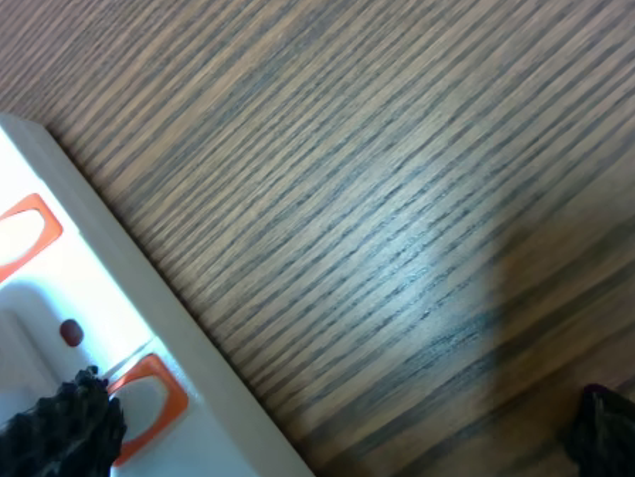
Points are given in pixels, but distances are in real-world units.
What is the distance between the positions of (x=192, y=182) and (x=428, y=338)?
0.253 feet

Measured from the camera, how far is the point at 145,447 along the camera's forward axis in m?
0.105

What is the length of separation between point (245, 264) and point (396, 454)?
0.200 feet

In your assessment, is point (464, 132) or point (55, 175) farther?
point (55, 175)

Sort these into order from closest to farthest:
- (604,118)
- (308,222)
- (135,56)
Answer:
(604,118), (308,222), (135,56)

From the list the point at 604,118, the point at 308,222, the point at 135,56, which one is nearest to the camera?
the point at 604,118

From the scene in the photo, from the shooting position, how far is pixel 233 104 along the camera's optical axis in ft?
0.424

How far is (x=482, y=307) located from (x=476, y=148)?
3.7cm

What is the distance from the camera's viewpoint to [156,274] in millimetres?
130

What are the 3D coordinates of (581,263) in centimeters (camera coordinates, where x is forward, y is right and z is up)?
(9.6, 5.8, -0.5)

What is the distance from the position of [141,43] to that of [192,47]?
0.018 m

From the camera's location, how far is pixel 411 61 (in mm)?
112

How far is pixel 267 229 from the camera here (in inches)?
4.87

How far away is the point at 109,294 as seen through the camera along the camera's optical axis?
114 mm

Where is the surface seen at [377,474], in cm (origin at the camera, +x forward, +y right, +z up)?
(11.0, 1.5, -5.7)

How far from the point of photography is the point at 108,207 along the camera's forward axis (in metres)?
0.142

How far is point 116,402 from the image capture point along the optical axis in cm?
9.6

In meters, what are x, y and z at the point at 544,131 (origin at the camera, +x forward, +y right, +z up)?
(0.100, 0.051, 0.024)

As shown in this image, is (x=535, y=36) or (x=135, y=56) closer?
(x=535, y=36)

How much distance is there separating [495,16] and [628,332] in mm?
77

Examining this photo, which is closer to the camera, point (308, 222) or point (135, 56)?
point (308, 222)

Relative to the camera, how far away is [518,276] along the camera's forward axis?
101 mm

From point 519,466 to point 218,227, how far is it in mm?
94
